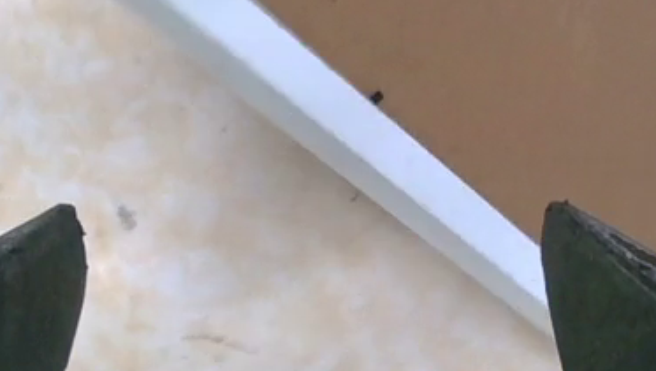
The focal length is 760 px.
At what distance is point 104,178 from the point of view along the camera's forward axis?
34.2 centimetres

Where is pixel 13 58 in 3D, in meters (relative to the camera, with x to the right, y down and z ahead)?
(-0.143, -0.058, 0.342)

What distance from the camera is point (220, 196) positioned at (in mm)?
353

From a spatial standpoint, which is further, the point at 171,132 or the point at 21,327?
the point at 171,132

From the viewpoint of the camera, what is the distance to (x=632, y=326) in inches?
4.23

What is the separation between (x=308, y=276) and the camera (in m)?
0.36

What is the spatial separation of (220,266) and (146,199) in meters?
0.04

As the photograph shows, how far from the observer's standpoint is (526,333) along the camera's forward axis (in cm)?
37.6

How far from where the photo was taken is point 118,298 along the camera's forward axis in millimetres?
334

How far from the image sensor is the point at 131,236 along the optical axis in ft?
1.12

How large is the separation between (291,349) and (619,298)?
250 millimetres

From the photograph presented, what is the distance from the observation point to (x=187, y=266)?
34.4cm

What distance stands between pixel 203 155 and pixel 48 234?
0.23 meters

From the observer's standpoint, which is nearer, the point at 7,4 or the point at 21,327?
the point at 21,327

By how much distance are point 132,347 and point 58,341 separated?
20.6cm

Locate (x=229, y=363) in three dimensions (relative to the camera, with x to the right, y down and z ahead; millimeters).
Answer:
(-43, 77, 340)

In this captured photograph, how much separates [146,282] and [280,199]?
7.0 centimetres

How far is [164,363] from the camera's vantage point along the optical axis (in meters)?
0.33

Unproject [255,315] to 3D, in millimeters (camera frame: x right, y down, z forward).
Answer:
(-32, 57, 347)

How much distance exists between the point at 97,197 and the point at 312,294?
0.347ft
